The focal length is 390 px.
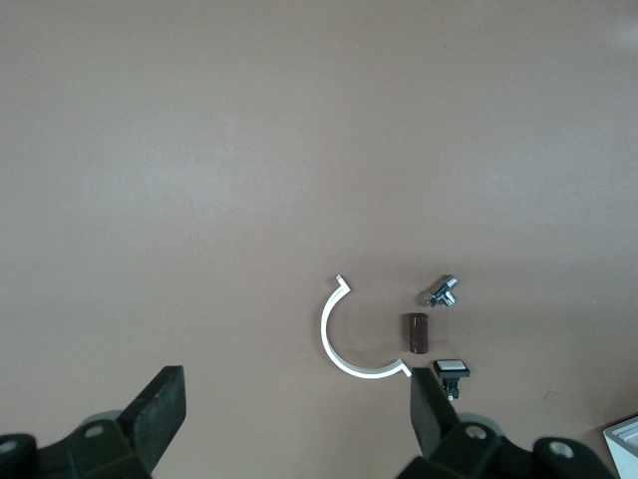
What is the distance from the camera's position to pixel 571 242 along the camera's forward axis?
635 millimetres

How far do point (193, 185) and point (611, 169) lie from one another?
680 mm

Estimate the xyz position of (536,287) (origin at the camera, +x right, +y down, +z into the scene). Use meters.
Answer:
(0.358, 0.073, 0.640)

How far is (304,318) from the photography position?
0.64 metres

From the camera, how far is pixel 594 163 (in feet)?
2.05

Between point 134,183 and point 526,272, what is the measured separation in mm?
658

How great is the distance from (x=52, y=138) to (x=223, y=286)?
1.183 ft

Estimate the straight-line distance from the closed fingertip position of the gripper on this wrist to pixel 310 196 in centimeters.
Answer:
47.9

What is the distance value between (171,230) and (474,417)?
0.60 m

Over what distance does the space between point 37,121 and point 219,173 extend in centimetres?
30.0

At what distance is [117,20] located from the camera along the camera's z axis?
0.60 m

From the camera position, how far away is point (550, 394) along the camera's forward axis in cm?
65.5

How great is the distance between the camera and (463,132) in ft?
2.03

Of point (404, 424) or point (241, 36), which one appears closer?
point (241, 36)

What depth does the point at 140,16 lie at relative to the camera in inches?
23.58

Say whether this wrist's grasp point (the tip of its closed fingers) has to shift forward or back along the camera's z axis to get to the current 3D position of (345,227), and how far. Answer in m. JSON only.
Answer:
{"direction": "forward", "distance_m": 0.463}

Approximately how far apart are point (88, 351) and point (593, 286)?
2.790 feet

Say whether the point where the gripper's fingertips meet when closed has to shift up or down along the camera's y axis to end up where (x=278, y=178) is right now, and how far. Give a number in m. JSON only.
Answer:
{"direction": "up", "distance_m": 0.167}

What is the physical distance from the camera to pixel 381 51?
608mm

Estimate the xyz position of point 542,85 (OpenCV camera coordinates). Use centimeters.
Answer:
(35.5, -25.4, 61.5)

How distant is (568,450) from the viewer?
0.09 metres

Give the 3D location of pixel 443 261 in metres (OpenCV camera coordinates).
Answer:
(0.198, 0.030, 0.634)

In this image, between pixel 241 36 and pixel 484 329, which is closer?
pixel 241 36

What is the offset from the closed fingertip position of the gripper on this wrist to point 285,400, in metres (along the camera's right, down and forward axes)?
(-0.051, 0.201, 0.483)
